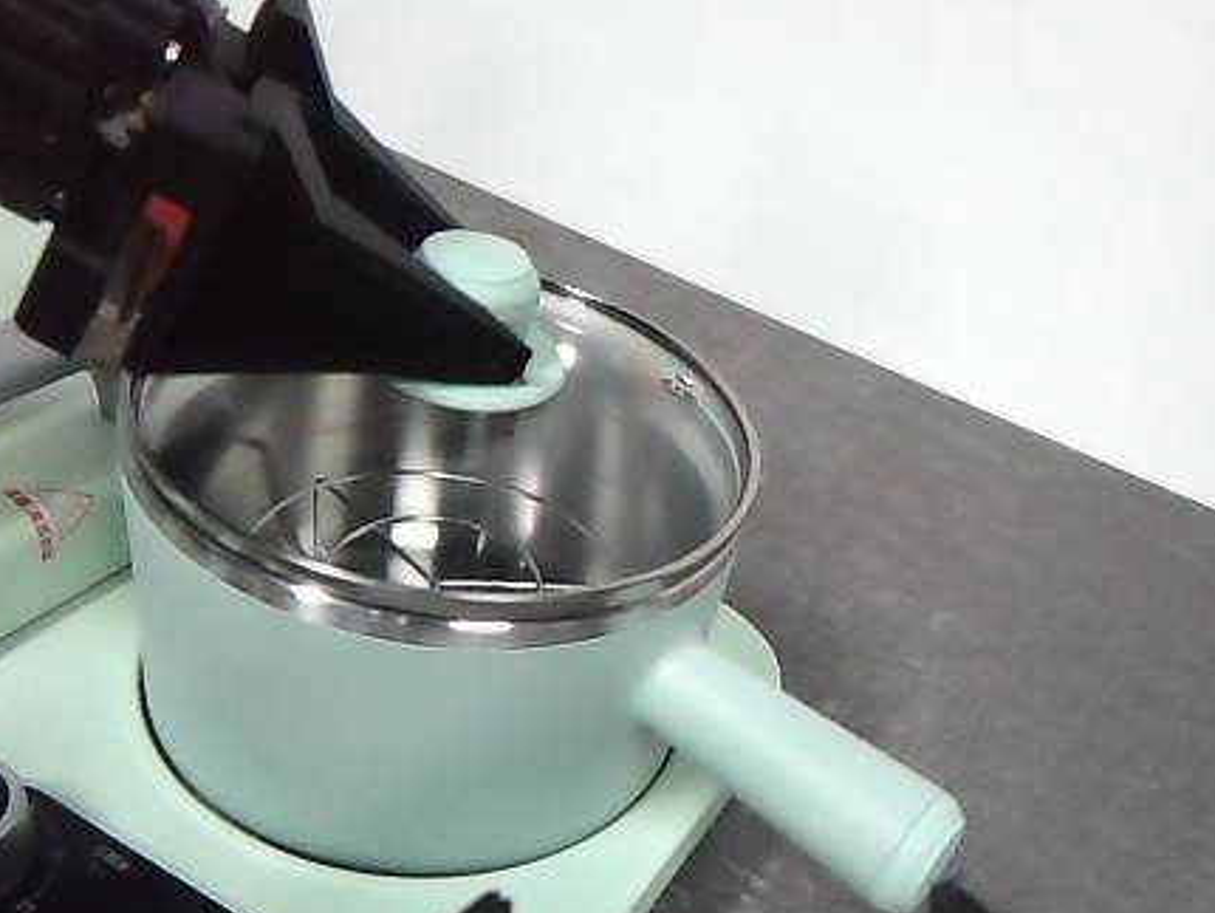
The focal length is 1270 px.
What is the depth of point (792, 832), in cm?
30.3
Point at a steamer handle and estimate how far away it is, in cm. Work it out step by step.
Location: (801, 767)
Edge pixels: (763, 816), (836, 723)
Size in the image = sqrt((836 - 763)^2 + (816 - 723)^2) = 118 px
Physical size ≈ 2.9 cm
Distance from the camera = focal length * physical size / size in the image = 1270 * 2.9 / 118 = 31.2 cm
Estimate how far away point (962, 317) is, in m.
0.707
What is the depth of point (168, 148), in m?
0.242
